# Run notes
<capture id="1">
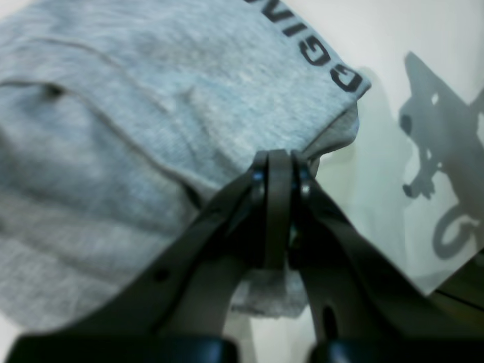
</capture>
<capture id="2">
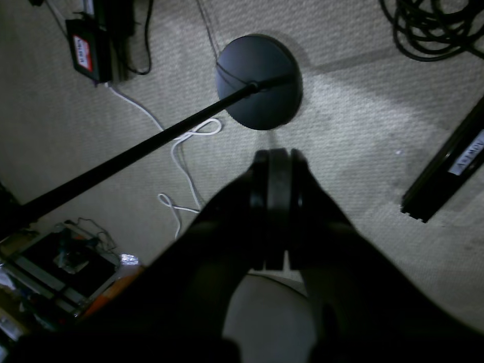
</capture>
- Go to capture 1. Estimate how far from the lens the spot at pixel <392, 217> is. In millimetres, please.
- 259 millimeters.
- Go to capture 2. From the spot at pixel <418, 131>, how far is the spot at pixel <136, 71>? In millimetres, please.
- 265 millimeters.
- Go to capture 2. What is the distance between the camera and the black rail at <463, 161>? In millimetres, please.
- 166 millimeters.
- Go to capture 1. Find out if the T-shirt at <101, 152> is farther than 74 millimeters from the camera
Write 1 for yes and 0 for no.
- 1
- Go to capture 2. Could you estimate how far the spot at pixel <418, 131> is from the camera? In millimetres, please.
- 185 millimeters.
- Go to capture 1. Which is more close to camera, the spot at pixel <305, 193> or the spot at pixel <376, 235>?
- The spot at pixel <305, 193>.
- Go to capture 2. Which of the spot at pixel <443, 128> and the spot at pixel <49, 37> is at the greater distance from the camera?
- The spot at pixel <49, 37>.
